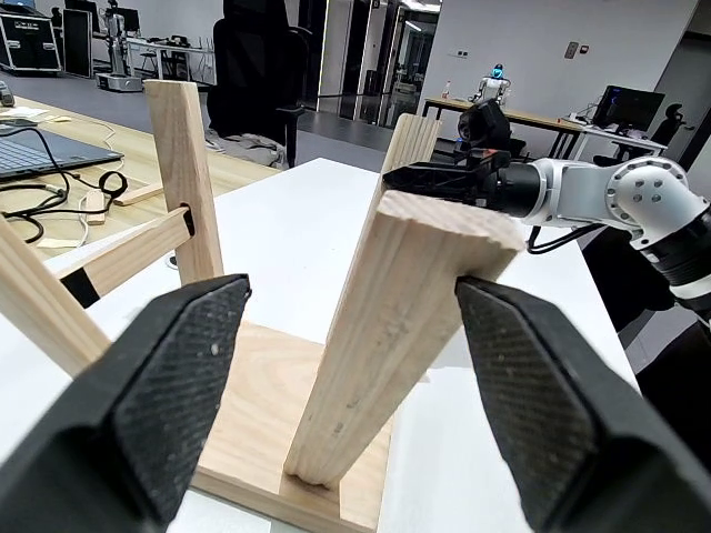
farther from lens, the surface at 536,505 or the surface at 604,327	the surface at 604,327
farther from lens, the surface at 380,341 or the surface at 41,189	the surface at 41,189
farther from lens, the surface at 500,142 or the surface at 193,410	the surface at 500,142
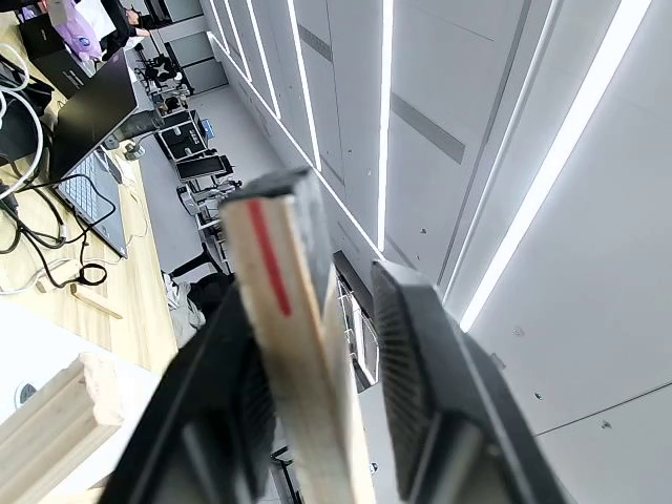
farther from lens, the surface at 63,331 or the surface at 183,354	the surface at 63,331
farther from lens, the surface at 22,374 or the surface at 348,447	the surface at 22,374
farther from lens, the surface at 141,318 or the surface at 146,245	the surface at 146,245
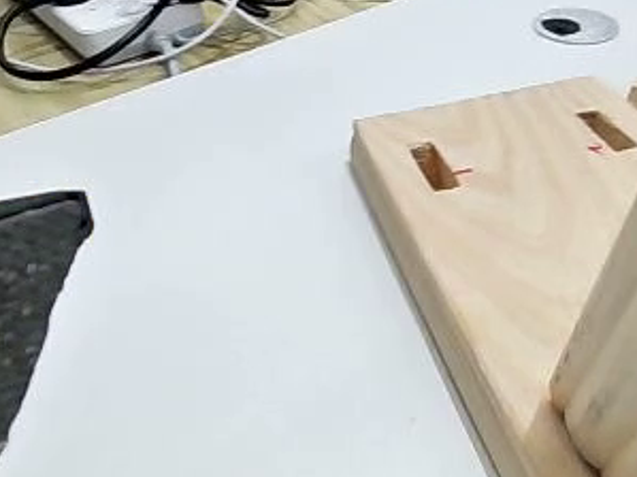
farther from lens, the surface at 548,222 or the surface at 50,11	the surface at 50,11
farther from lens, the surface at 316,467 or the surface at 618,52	the surface at 618,52
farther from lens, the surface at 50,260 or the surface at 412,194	the surface at 412,194
